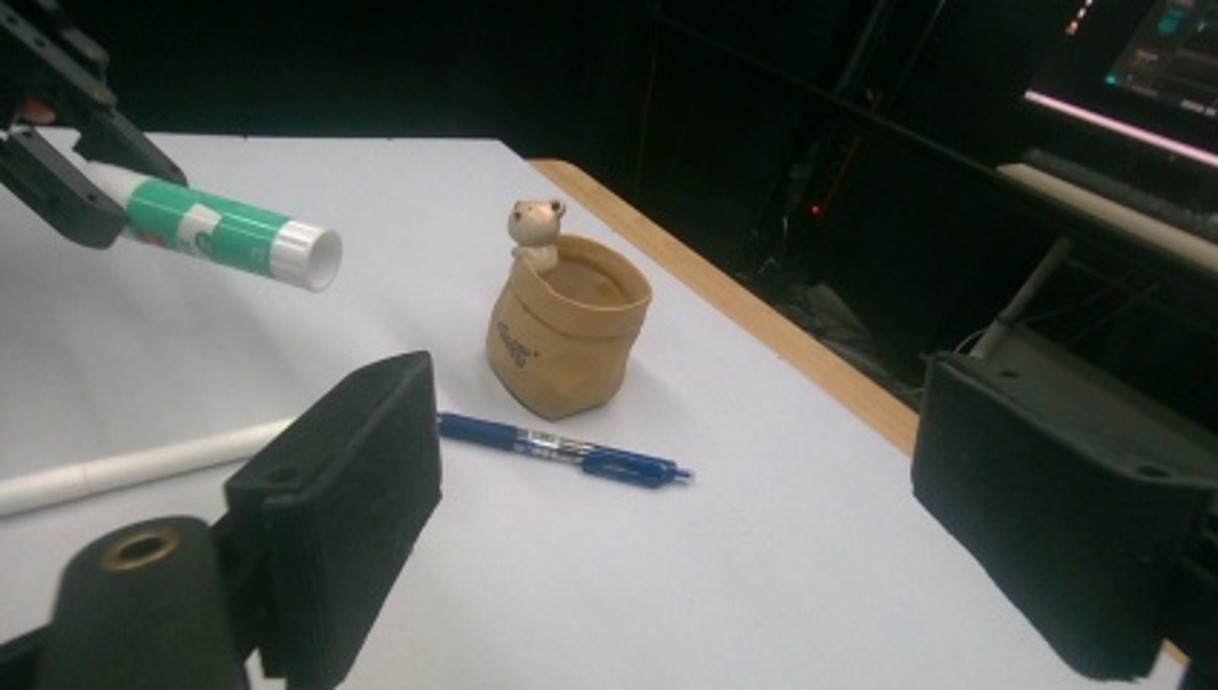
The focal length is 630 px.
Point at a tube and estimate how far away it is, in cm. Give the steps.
Location: (216, 225)
Edge pixels: (112, 198), (338, 265)
Size in the image = √((338 − 112)² + (265 − 198)²) = 236 px
Real size ≈ 8.3 cm
Distance from the camera = focal length × real size / size in the image = 630 × 8.3 / 236 = 22.2 cm
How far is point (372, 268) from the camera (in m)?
0.412
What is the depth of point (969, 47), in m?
1.740
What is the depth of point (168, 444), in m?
0.263
